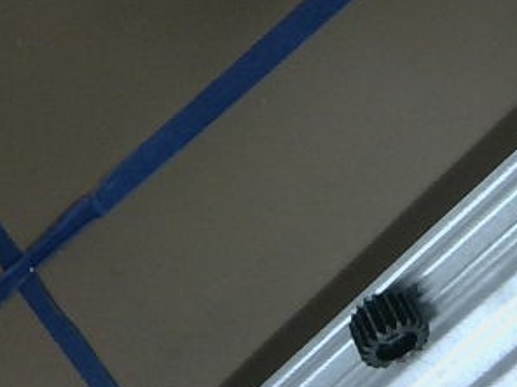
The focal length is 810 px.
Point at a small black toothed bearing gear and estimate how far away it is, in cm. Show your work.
Position in the image: (386, 323)
Opposite edges: (355, 340), (423, 313)
Apparent span = √((423 − 355)² + (340 − 313)²) = 73 px
True span ≈ 2.1 cm
Distance from the camera = focal length × true span ÷ apparent span = 810 × 2.1 ÷ 73 = 23.3 cm
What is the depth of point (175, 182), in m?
0.266
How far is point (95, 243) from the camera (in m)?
0.275
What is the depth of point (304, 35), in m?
0.251
